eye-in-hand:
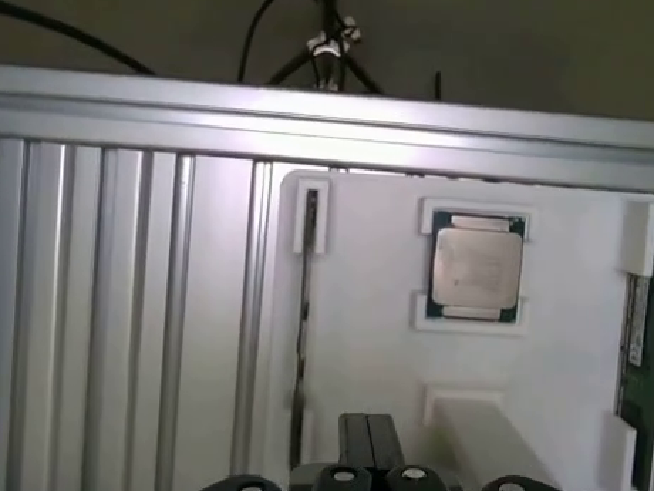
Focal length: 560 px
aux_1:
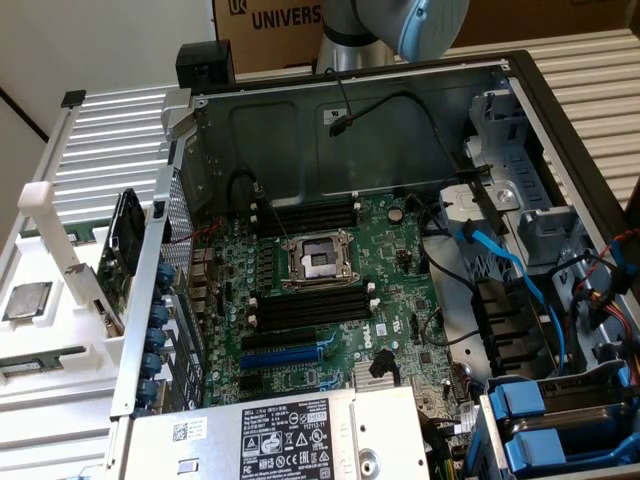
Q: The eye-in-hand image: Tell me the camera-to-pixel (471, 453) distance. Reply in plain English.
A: Along the camera's viewing axis, pixel (471, 453) is 23.2 centimetres out.
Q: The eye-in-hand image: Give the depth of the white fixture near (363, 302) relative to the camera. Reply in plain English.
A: The white fixture near (363, 302) is at a depth of 28.5 centimetres.
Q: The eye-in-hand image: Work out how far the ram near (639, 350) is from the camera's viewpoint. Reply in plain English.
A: The estimated depth of the ram near (639, 350) from the camera is 27.5 centimetres.
